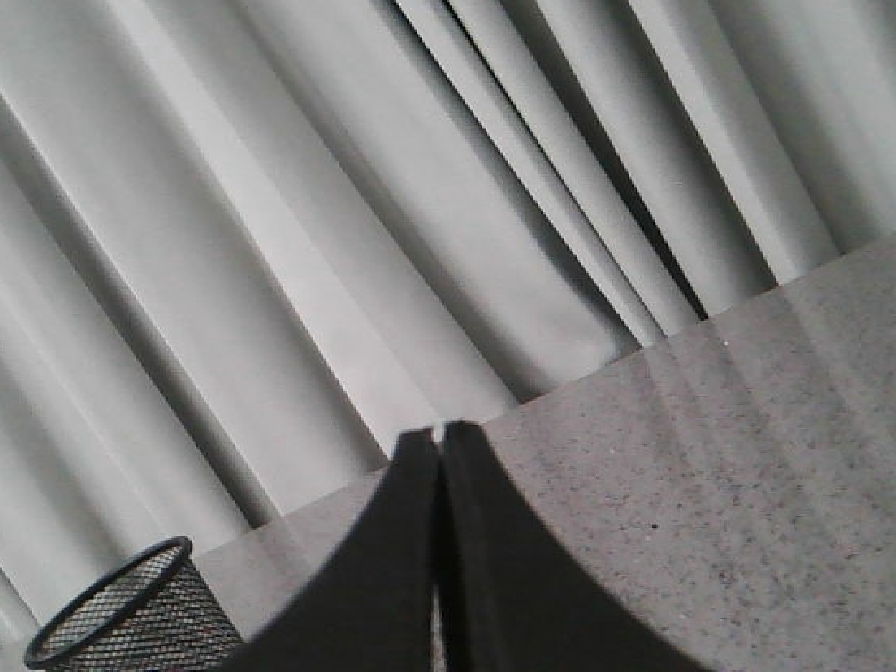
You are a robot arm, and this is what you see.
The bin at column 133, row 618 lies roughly 32 centimetres from the fingertips.
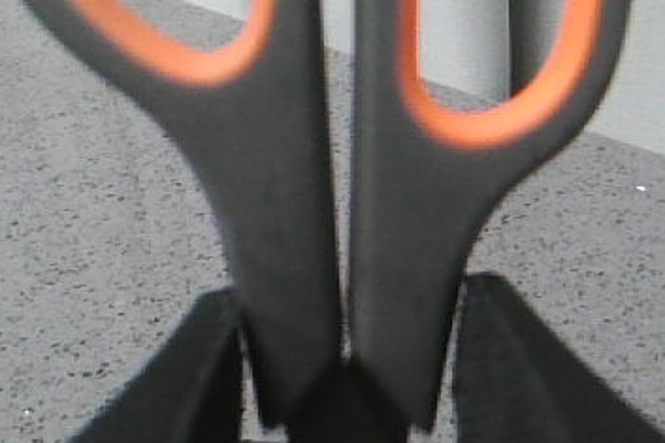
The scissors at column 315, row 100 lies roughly 4 centimetres from the fingertips.
